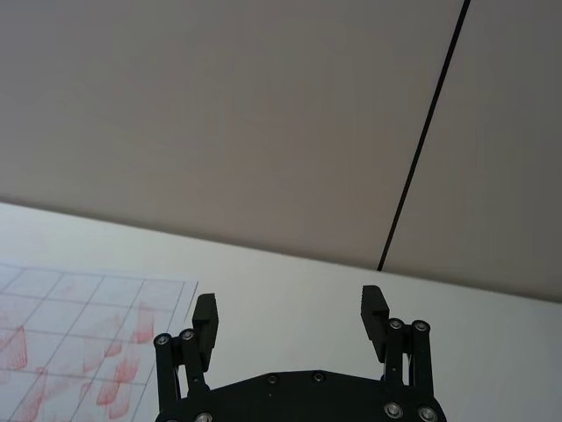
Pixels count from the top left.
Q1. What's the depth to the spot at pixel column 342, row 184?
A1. 356 millimetres.

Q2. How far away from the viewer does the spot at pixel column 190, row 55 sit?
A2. 314 millimetres.

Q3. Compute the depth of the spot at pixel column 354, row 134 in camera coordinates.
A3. 330 millimetres.

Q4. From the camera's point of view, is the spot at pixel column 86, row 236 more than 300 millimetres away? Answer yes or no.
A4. Yes.

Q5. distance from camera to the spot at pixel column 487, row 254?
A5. 374 millimetres.

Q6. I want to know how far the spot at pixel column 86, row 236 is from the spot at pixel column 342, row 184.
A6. 282 millimetres.

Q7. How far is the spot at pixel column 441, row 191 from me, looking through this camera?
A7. 346 millimetres.

